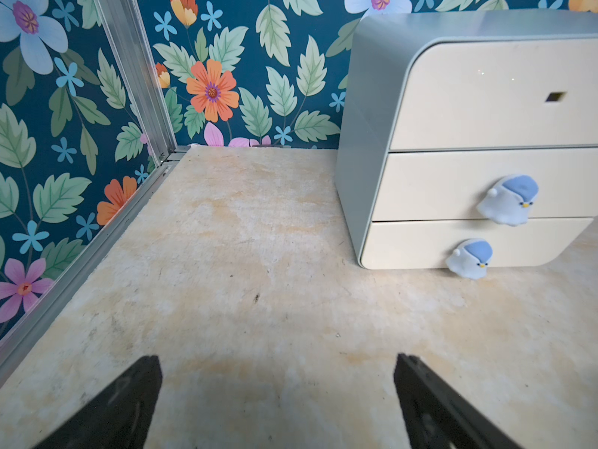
| pixel column 541, row 152 camera range (mm) | 156 |
| pixel column 17, row 432 depth (from camera) (mm) | 139 |
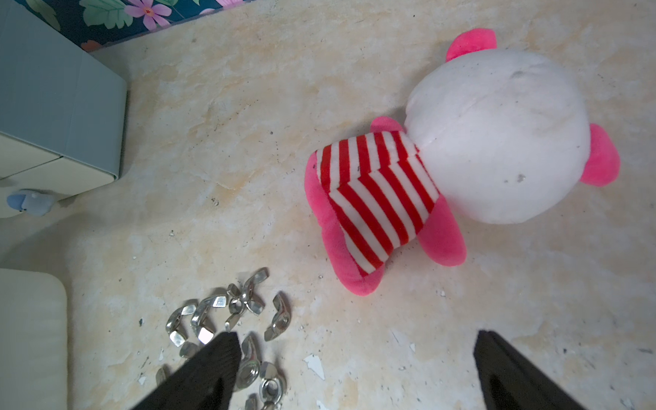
| pixel column 499, row 250 camera range (mm) | 184 |
| pixel column 414, row 128 depth (from camera) (mm) | 160 |
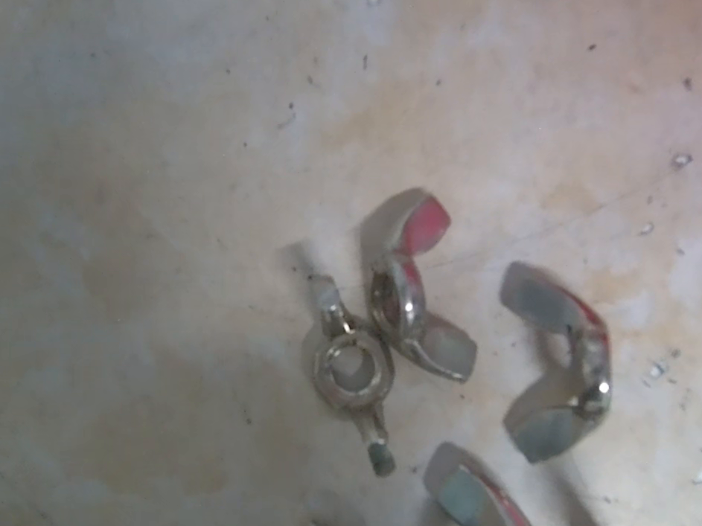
| pixel column 592, row 44 camera range (mm) | 102 |
| pixel column 359, row 81 depth (from camera) (mm) | 105 |
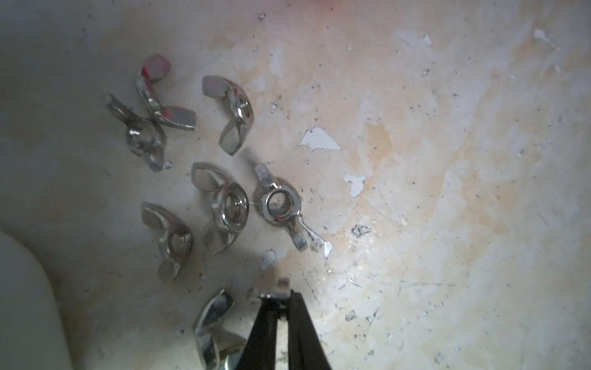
| pixel column 206, row 322 camera range (mm) | 95 |
| pixel column 479, row 283 depth (from camera) (mm) | 121 |
